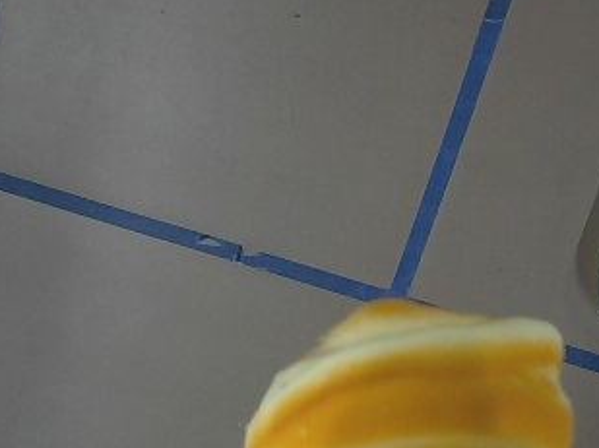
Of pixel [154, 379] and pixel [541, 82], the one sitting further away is pixel [154, 379].
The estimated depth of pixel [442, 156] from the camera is 0.460m.
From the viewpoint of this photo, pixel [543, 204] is 0.461m away.
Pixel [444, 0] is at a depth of 0.440m.
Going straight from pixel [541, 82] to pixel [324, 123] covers 0.110m.
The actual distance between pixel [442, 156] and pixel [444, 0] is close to 0.076m.
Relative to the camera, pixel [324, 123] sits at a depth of 0.462m.
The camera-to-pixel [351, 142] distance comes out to 0.463m.
